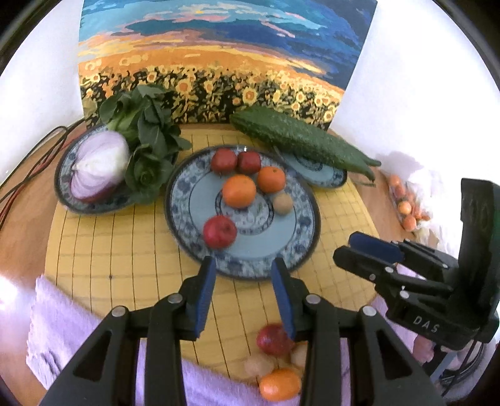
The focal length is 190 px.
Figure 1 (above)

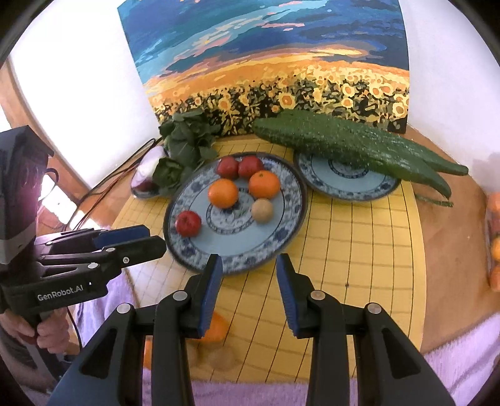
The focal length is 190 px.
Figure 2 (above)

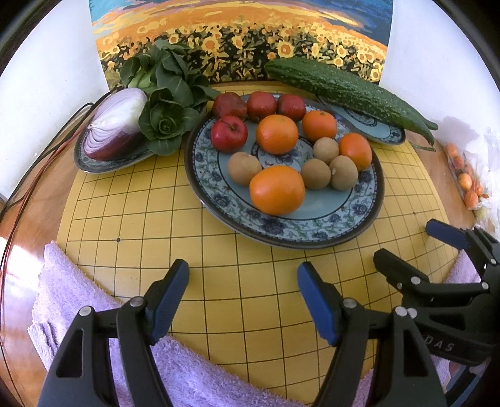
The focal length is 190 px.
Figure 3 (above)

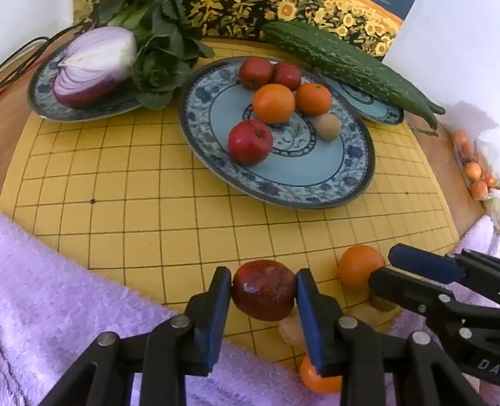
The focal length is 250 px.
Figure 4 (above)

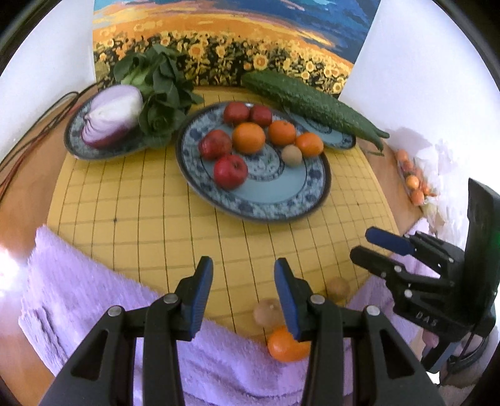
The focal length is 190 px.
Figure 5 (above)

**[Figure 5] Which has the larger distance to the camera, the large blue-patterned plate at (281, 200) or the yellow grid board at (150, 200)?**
The large blue-patterned plate.

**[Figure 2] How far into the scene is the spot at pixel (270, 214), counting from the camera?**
19 cm.

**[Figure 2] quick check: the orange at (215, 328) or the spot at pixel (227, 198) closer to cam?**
The orange at (215, 328).

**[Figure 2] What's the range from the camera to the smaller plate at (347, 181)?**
21 cm.

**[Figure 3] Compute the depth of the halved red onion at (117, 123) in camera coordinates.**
12 cm.

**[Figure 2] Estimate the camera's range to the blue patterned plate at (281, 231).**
19 cm.

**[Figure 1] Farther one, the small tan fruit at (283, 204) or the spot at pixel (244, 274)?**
The small tan fruit at (283, 204).

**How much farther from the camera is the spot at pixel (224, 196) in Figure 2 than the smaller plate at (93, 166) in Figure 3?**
7 cm.

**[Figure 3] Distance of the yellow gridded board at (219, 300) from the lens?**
11 cm.

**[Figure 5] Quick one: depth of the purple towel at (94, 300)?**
10 cm.

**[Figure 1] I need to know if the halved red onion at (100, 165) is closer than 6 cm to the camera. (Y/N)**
N.

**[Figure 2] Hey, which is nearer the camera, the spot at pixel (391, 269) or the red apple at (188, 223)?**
The spot at pixel (391, 269).

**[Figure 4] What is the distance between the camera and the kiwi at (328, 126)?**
20 cm.

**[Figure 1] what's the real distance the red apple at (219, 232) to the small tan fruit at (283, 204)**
8 cm.

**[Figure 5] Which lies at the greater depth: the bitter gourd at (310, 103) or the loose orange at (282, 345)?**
The bitter gourd.

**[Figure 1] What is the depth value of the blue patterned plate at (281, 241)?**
20 cm.

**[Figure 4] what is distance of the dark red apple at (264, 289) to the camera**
11 cm.

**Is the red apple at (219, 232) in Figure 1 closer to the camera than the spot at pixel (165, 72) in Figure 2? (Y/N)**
Y.

